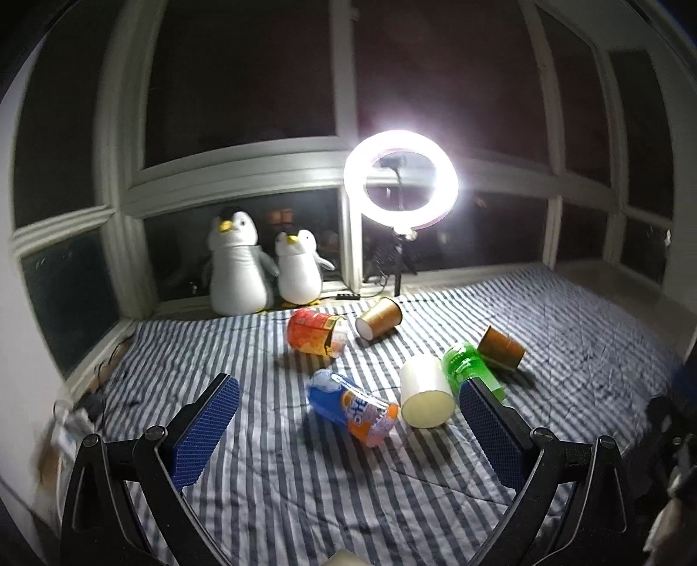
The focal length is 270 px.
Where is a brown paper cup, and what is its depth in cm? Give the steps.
Position in the image: (383, 315)
Edge pixels: (361, 336), (398, 304)
Span in the image = √((398 - 361)² + (336 - 304)²) = 49 px
True span ≈ 10.4 cm
Distance = focal length × true span / span in the image = 270 × 10.4 / 49 = 57.3 cm
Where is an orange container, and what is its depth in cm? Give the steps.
Position in the image: (310, 333)
Edge pixels: (287, 326), (347, 339)
Span in the image = √((347 - 287)² + (339 - 326)²) = 61 px
True span ≈ 11.8 cm
Distance = focal length × true span / span in the image = 270 × 11.8 / 61 = 52.2 cm
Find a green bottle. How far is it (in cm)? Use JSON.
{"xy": [463, 362], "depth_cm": 38.9}
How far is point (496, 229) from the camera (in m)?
0.906
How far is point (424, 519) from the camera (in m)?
0.212
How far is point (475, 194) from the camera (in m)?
0.828
